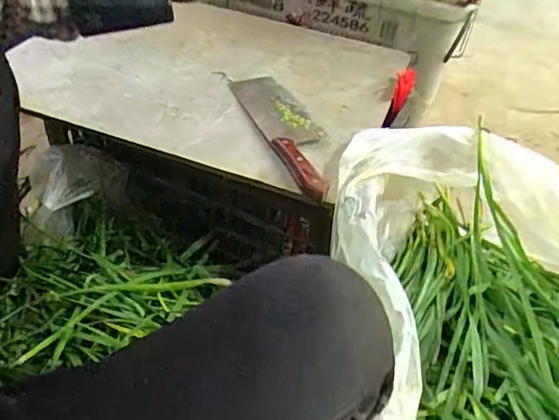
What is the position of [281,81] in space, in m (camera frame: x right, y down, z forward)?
(0.003, -0.193, 0.798)

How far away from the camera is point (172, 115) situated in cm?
72.7

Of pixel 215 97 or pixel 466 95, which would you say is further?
pixel 466 95

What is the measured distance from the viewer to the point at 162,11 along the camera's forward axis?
1.313 ft

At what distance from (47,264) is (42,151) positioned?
15.8 cm

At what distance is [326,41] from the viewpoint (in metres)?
0.904

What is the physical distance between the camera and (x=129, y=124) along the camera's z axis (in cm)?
71.1

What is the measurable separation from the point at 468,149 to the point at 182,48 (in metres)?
0.489

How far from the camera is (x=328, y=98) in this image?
2.582 feet

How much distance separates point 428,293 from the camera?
574 millimetres

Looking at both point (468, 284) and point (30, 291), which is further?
point (30, 291)

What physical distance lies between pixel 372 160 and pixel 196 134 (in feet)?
0.758

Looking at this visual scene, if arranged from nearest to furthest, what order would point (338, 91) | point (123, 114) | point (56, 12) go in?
point (56, 12)
point (123, 114)
point (338, 91)

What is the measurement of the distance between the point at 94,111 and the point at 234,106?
196 mm

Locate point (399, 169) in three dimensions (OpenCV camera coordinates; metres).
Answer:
(0.140, -0.048, 0.624)

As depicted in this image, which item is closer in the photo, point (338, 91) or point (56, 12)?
point (56, 12)

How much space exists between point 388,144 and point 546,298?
260 mm

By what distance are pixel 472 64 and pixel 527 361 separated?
41.86 inches

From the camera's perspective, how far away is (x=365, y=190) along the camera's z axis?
580mm

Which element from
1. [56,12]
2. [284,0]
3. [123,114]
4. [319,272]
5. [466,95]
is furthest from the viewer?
[466,95]

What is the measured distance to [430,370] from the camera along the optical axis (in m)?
0.496

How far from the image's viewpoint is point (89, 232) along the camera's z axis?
2.673ft

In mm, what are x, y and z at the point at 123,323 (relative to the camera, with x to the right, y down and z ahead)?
(-182, 132, 619)
